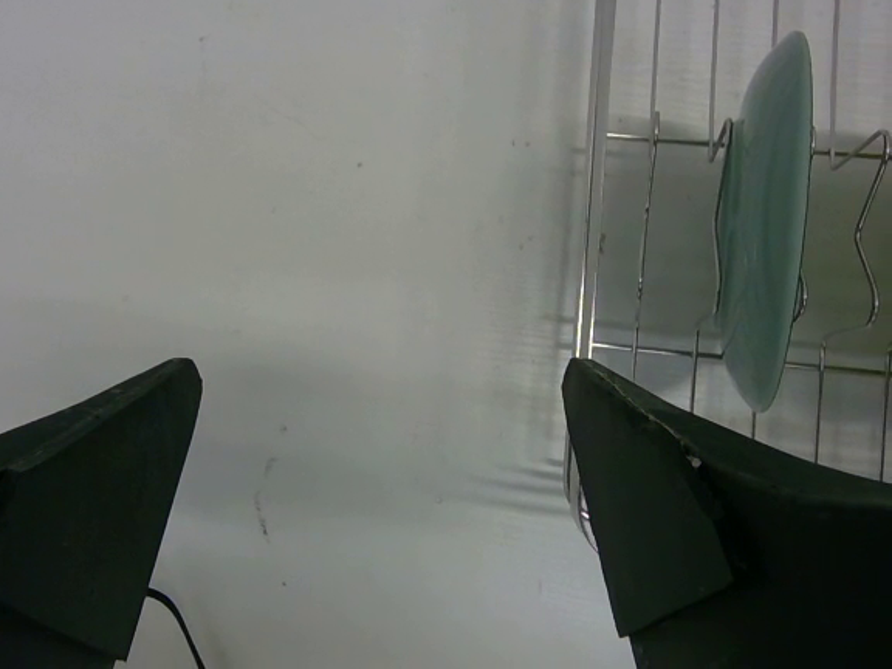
How far do I shift left or right to line up with the blue plate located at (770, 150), in cm? Answer: 12.4 cm to the right, roughly.
Relative to my gripper, is the rack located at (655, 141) on the left or the right? Answer: Looks like right.
By how much should the gripper move forward to bring its tips level with the rack, in cm? Answer: Around 19.4 cm forward.
Tell me how far into the scene the blue plate sits, measured from the camera. Measure in cm. Answer: The blue plate sits about 19.1 cm away.
